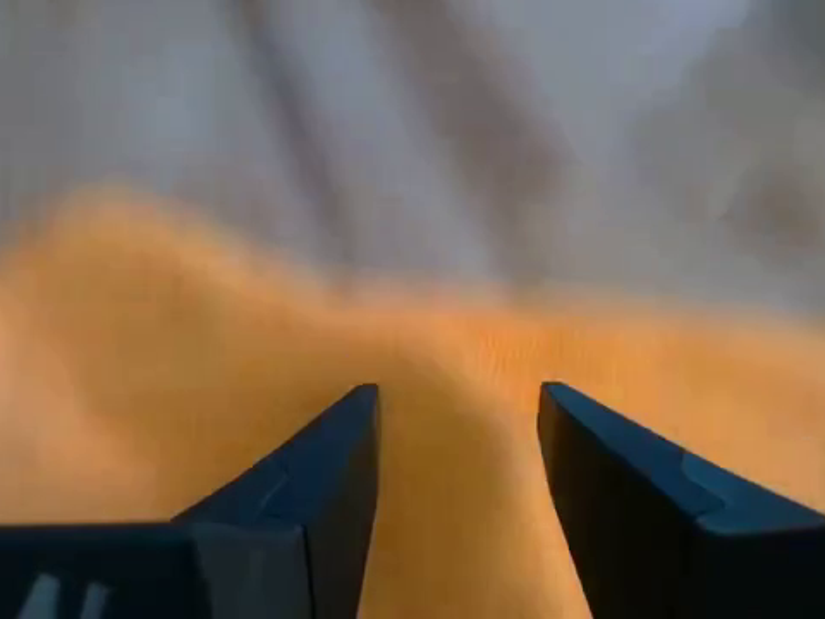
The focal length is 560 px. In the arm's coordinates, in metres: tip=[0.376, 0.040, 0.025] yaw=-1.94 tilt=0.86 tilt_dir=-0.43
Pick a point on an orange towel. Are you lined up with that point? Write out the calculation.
Orange towel: pixel (131, 351)
Where the gripper would land if lowered straight down: (444, 450)
Offset right in the image ≈ -0.081 m
Offset up in the image ≈ 0.022 m
Image right, in the arm's axes = (cos(yaw), sin(yaw)) = (cos(-1.94), sin(-1.94)) = (-0.361, -0.933)
Image up, in the arm's axes = (-sin(yaw), cos(yaw)) = (0.933, -0.361)
Move = offset right × image right + offset up × image up = -0.081 × (-0.361, -0.933) + 0.022 × (0.933, -0.361) = (0.050, 0.068) m
New position = tip + move = (0.376, 0.040) + (0.050, 0.068) = (0.426, 0.108) m
Distance to move = √(0.050² + 0.068²) = 0.084 m
Lined up (within 0.02 m)? 0.084 ≥ 0.02, so no
